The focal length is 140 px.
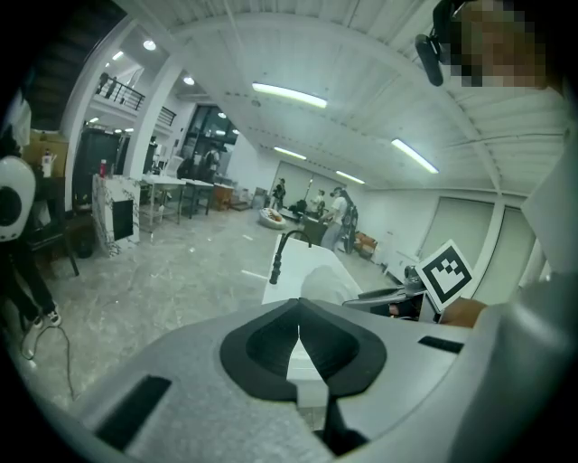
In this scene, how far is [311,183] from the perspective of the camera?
16.254 feet

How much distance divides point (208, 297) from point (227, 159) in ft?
19.720

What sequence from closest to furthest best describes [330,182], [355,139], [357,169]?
[355,139] → [357,169] → [330,182]

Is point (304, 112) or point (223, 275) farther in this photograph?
point (304, 112)

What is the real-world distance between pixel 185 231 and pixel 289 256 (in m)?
1.922

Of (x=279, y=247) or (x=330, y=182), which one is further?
(x=330, y=182)

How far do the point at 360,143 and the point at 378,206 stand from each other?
283.1 centimetres

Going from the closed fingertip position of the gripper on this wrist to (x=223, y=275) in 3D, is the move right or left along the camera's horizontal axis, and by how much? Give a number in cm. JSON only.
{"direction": "left", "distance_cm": 80.1}

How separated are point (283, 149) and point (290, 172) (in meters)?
0.886

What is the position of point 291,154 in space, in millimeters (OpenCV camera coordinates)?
(-78, -2926, 4706)

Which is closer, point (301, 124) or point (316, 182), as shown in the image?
point (301, 124)

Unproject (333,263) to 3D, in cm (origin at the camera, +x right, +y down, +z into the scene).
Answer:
(42.1, 32.6, 138.0)

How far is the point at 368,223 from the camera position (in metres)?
4.969

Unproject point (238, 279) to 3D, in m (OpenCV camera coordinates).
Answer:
(-0.618, 0.540, 1.449)

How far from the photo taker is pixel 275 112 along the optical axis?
102.88 inches

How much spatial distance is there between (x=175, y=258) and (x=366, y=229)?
5669mm

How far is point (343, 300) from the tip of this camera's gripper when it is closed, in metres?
0.143

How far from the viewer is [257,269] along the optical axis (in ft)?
5.813

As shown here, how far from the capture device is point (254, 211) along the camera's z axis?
528.3cm

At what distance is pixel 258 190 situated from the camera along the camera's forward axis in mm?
5140

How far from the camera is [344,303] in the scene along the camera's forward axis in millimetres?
205

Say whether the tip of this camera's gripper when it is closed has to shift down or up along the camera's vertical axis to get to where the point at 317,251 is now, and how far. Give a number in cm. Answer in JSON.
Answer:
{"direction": "down", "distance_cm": 17.4}

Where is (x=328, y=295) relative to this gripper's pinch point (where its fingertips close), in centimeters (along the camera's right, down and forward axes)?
(5.2, 5.4, 10.8)

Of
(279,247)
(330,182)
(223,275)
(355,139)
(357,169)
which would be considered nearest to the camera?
(279,247)

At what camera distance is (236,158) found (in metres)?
4.962

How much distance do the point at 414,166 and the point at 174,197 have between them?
5.516m

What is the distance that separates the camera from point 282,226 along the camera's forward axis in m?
3.977
